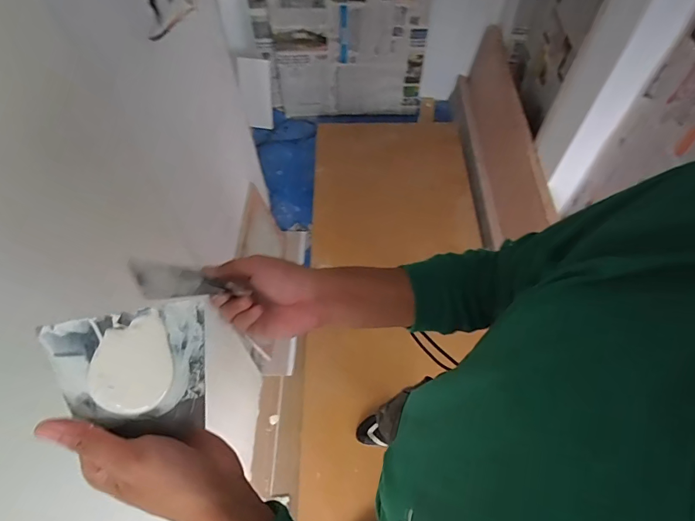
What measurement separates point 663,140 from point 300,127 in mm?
1737

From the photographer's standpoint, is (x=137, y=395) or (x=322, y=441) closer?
(x=137, y=395)

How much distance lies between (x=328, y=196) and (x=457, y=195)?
0.641m

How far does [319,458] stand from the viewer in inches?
53.84

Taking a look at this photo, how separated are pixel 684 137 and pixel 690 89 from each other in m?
0.118

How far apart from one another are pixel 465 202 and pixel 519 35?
0.868 m

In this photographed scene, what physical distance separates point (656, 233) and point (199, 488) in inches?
13.30

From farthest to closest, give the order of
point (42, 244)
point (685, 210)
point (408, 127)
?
point (408, 127)
point (42, 244)
point (685, 210)

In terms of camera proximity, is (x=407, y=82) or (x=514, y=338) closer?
(x=514, y=338)

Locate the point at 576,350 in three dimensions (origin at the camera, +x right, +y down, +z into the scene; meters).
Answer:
(0.137, 0.054, 0.240)

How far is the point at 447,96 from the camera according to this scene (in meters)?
2.570

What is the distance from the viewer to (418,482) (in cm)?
38.6

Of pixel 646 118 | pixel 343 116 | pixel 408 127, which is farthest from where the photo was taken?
pixel 343 116

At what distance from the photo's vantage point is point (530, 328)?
0.291 metres

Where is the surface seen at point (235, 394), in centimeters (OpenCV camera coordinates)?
(-42.6, 51.3, 155.1)

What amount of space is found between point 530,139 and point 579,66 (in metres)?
0.340

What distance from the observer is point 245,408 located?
60.88 inches

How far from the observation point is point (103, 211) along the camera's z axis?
2.611 feet

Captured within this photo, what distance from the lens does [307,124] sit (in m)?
2.418

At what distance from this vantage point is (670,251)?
0.222m

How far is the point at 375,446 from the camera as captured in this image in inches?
54.45

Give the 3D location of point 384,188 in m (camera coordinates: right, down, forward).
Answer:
(0.186, -0.363, 2.089)

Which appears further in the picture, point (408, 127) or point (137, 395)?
point (408, 127)
